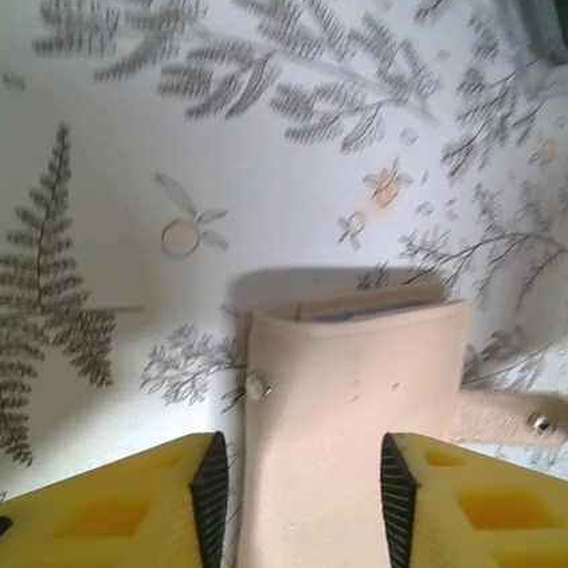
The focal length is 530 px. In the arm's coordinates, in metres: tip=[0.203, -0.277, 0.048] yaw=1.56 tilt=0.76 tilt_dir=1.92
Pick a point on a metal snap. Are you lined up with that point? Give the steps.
Metal snap: at (544, 420)
Where the gripper would land if lowered straight down: (203, 394)
Gap right in the image ≈ 0.110 m
Gap up in the image ≈ -0.036 m
Image right, in the arm's axes = (cos(yaw), sin(yaw)) = (cos(1.56), sin(1.56)) = (0.011, 1.000)
Image up, in the arm's axes = (-sin(yaw), cos(yaw)) = (-1.000, 0.011)
Move = gap right × image right + gap up × image up = 0.110 × (0.011, 1.000) + (-0.036) × (-1.000, 0.011) = (0.037, 0.110) m
Goal = tip + move = (0.203, -0.277) + (0.037, 0.110) = (0.240, -0.167) m
Length of the move = √(0.037² + 0.110²) = 0.116 m
Lined up (within 0.02 m)? 0.116 ≥ 0.02, so no
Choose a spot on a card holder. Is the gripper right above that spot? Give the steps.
Card holder: at (353, 400)
Where the gripper would land if lowered straight down: (203, 394)
Gap right in the image ≈ 0.036 m
Gap up in the image ≈ -0.010 m
Image right, in the arm's axes = (cos(yaw), sin(yaw)) = (cos(1.56), sin(1.56)) = (0.011, 1.000)
Image up, in the arm's axes = (-sin(yaw), cos(yaw)) = (-1.000, 0.011)
Move = gap right × image right + gap up × image up = 0.036 × (0.011, 1.000) + (-0.010) × (-1.000, 0.011) = (0.010, 0.036) m
Goal = tip + move = (0.203, -0.277) + (0.010, 0.036) = (0.213, -0.241) m
Length of the move = √(0.010² + 0.036²) = 0.037 m
Lined up (within 0.02 m)? 0.037 ≥ 0.02, so no
